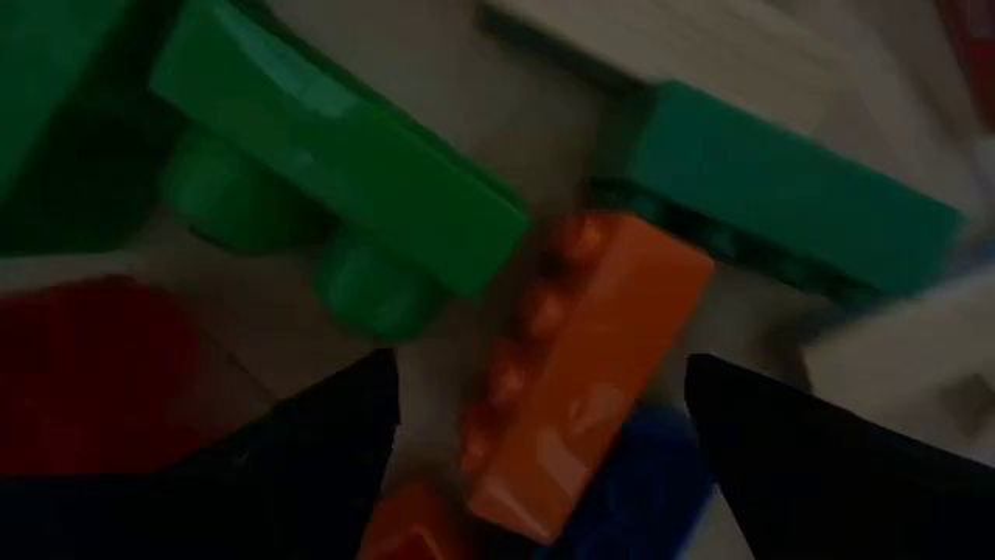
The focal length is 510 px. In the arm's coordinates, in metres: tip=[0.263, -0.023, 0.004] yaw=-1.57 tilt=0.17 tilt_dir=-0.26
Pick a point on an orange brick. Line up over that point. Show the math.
Orange brick: at (583, 366)
Spot straight below the gripper: (550, 369)
Gap right in the image ≈ 0.004 m
Gap up in the image ≈ 0.006 m
Image right, in the arm's axes = (cos(yaw), sin(yaw)) = (cos(-1.57), sin(-1.57)) = (0.001, -1.000)
Image up, in the arm's axes = (-sin(yaw), cos(yaw)) = (1.000, 0.001)
Move = gap right · image right + gap up · image up = 0.004 · (0.001, -1.000) + 0.006 · (1.000, 0.001) = (0.006, -0.004) m
Goal = tip + move = (0.263, -0.023) + (0.006, -0.004) = (0.269, -0.027) m
Distance to move = √(0.006² + (-0.004)²) = 0.007 m
Lined up to begin with (within 0.02 m)? 0.007 < 0.02, so yes
